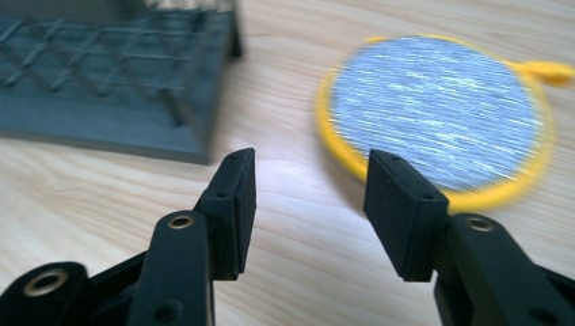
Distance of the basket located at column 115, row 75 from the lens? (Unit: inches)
7.5 in.
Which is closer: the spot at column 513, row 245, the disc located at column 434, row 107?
The spot at column 513, row 245.
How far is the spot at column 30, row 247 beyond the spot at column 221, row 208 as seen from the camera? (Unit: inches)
3.4 in.
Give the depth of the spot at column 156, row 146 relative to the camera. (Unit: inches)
6.7 in.
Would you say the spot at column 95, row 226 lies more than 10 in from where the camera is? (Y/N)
N.
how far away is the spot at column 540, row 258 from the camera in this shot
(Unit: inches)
5.7 in.
